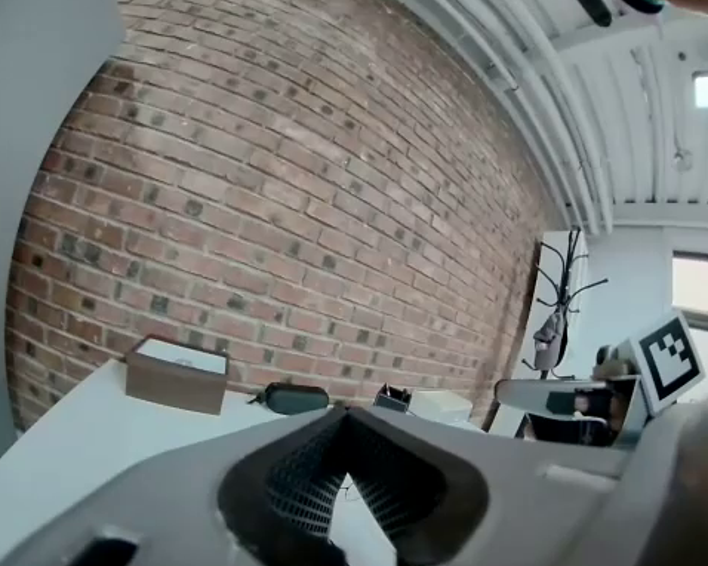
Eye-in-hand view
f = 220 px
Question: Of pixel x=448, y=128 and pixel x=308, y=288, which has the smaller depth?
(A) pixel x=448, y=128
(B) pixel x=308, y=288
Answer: (B)

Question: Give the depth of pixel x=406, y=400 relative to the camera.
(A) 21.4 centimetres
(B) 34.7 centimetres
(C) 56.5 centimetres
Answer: (C)

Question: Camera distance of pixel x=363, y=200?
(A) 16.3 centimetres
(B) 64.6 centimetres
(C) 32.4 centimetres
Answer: (B)

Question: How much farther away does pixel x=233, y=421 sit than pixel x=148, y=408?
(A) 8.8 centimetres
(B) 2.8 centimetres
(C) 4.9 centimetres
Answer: (A)

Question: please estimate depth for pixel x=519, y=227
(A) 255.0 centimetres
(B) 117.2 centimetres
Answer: (B)

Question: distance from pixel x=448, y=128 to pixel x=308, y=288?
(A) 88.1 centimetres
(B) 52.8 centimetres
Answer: (A)

